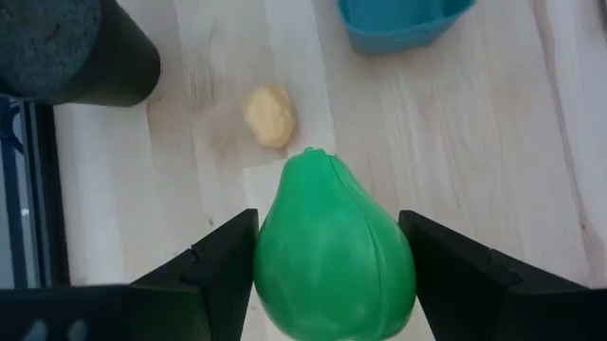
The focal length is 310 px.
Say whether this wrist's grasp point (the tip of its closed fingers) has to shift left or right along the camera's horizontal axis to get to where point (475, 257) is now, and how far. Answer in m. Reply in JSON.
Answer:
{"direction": "right", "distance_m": 0.029}

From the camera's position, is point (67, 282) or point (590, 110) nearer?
point (590, 110)

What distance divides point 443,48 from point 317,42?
11.5 cm

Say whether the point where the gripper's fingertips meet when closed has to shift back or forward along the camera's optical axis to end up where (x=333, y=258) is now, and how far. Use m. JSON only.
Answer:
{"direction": "back", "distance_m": 0.033}

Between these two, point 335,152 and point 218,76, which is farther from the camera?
point 218,76

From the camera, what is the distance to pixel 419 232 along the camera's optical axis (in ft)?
0.297

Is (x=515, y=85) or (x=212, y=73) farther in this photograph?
(x=212, y=73)

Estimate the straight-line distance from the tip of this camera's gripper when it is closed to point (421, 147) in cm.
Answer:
19.2

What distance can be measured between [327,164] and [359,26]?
0.237 metres

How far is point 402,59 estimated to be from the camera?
0.913 ft

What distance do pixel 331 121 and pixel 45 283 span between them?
0.325 meters

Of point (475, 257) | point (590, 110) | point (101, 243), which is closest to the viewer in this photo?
point (475, 257)

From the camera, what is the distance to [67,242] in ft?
1.059

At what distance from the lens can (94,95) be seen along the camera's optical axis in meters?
0.254

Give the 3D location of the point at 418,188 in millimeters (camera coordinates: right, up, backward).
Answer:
(100, -14, -271)

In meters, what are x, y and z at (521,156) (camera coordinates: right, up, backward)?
(0.183, 0.014, -0.259)

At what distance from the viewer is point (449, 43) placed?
0.272m

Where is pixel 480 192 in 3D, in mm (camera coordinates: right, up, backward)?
(150, -17, -263)

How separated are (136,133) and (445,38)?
0.314 metres

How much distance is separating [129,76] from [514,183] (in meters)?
0.347

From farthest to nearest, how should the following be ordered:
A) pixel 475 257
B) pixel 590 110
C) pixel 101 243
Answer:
pixel 101 243
pixel 590 110
pixel 475 257

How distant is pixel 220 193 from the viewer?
299mm

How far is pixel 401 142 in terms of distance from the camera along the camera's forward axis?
27.5 cm

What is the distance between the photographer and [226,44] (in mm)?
306

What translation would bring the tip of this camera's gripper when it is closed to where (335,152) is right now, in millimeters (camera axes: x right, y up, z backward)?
(17, 38, -174)

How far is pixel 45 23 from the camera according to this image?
23.6 centimetres

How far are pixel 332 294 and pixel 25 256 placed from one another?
1.251 ft
